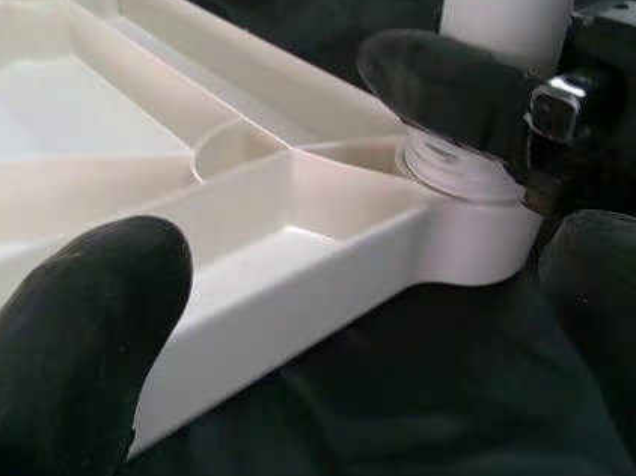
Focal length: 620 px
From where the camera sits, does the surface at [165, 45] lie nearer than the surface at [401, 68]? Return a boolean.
False

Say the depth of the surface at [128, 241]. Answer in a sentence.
Along the camera's viewing axis, the surface at [128, 241] is 8.5 centimeters out.

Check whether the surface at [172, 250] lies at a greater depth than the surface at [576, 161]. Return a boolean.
False

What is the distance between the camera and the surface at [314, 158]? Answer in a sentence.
Relative to the camera, the surface at [314, 158] sits at a depth of 20.1 centimeters.

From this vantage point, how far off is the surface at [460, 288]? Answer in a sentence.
The surface at [460, 288] sits 20.2 centimeters from the camera.

